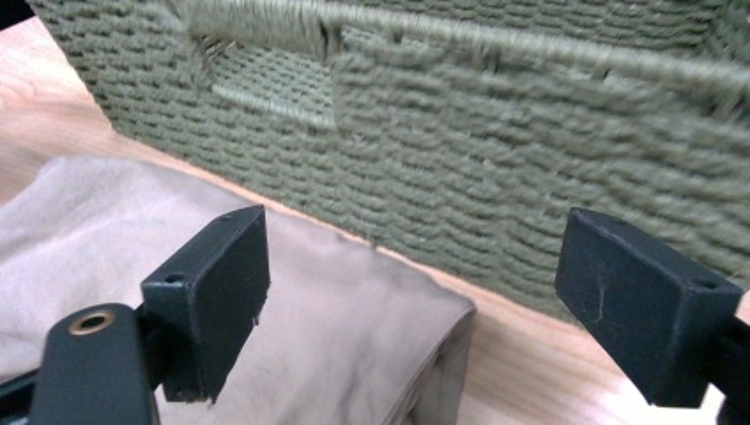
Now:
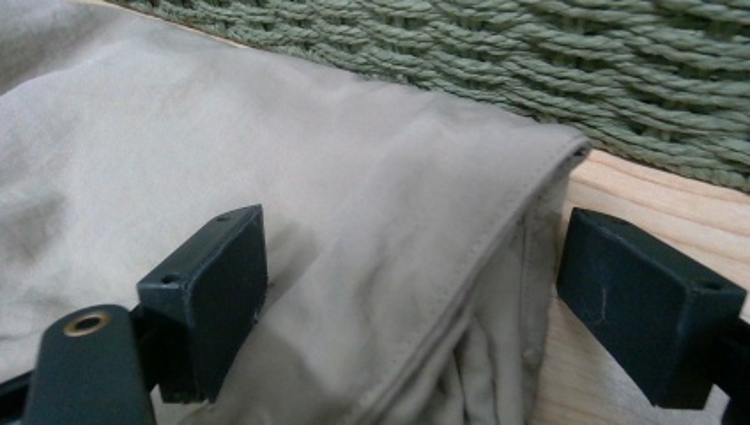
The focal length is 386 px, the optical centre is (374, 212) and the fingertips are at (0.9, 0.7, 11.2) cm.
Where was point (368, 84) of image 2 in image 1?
[347, 245]
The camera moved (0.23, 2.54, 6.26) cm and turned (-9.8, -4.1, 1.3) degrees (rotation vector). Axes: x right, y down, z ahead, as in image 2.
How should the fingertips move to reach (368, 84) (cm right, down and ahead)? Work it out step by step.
Same point in image 1: (347, 245)
Lens distortion: small
Corrected for the turn = (347, 245) rotated by (9.8, 4.1, -1.3) degrees = (375, 179)
Shift in y = 179 − 84 = 95 px
Pixels from centre = 179 − 212 = -33 px
Depth = (focal length × move down − pixels from centre × move ahead) / shift = (386 × 2.54 − (-33) × 6.26) / 95 = (980.44 − (-206.58)) / 95 = 1187.02 / 95 = 12.5 cm
Right of the camera = (x − centre x) × depth / focal length = (368 − 374) × 12.5 / 386 = -0.2 cm
Down from the camera = (y − centre y) × depth / focal length = (84 − 212) × 12.5 / 386 = -4.1 cm
From the fingertips = (right, down, depth) − fingertips = (-0.2, -4.1, 12.5) − (0.9, 0.7, 11.2) = (-1.1, -4.8, 1.3) cm
Would the fingertips close on that exact spot? no
